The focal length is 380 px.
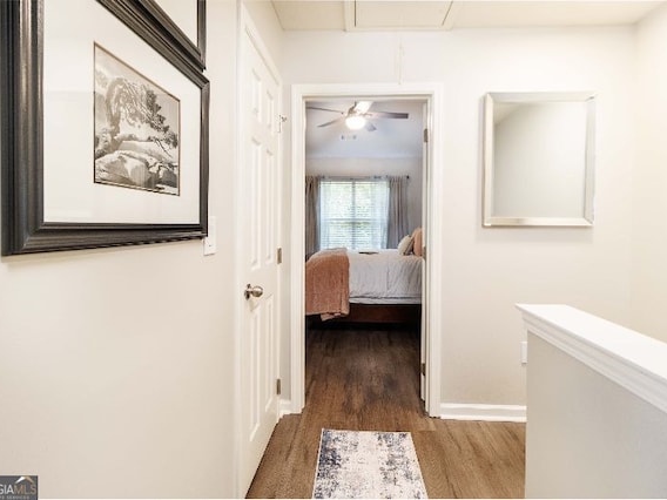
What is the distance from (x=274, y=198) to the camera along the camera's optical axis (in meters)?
2.23

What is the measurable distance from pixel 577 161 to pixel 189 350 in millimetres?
2423

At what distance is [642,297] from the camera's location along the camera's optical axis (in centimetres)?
224

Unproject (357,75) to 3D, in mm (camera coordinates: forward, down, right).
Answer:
(2404, -1100, 153)

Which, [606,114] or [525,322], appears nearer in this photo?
[525,322]

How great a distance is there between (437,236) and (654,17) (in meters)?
1.72

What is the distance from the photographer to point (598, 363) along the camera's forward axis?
0.94 meters

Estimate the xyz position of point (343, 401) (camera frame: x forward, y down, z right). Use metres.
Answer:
(2.61, 1.04, 0.07)

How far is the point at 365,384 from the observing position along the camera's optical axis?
9.50 ft

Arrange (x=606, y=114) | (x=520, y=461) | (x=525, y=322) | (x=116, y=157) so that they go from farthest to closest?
(x=606, y=114) → (x=520, y=461) → (x=525, y=322) → (x=116, y=157)

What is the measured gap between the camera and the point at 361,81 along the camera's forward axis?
240 centimetres

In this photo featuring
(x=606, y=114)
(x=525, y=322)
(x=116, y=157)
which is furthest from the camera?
(x=606, y=114)

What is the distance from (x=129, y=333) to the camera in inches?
34.6

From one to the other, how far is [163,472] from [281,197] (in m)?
1.64

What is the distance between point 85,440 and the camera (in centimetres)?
74

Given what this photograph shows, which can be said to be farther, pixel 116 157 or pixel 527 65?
pixel 527 65

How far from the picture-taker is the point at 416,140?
657cm

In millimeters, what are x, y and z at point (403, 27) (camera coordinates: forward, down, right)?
(2323, -1360, 429)

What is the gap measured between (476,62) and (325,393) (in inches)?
95.2

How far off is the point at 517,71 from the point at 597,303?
60.3 inches

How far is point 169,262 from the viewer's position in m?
1.06

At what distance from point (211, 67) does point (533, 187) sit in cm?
198

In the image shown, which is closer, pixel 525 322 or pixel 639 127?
pixel 525 322
